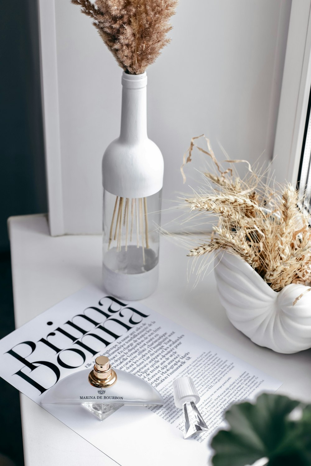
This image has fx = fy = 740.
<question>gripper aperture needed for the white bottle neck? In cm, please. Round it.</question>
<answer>3 centimetres.</answer>
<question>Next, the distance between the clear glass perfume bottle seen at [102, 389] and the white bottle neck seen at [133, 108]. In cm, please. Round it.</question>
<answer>31 centimetres.</answer>
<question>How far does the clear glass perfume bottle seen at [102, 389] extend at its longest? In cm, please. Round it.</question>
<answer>11 centimetres.</answer>
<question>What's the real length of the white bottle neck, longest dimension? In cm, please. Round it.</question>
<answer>8 centimetres.</answer>
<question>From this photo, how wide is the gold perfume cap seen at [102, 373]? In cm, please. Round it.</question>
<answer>3 centimetres.</answer>
